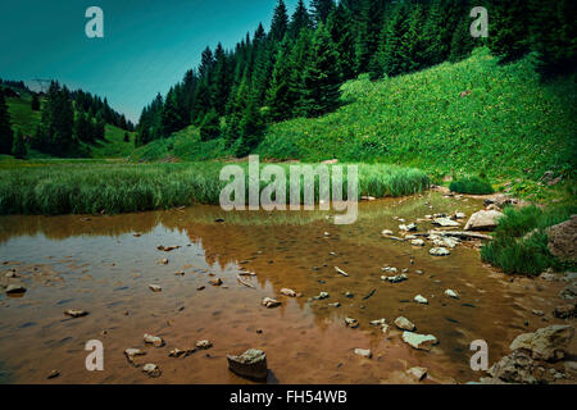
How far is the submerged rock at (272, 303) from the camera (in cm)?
382.4
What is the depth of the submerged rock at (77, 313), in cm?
345.8
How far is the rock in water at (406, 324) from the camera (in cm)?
321.3
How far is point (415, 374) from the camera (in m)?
2.445
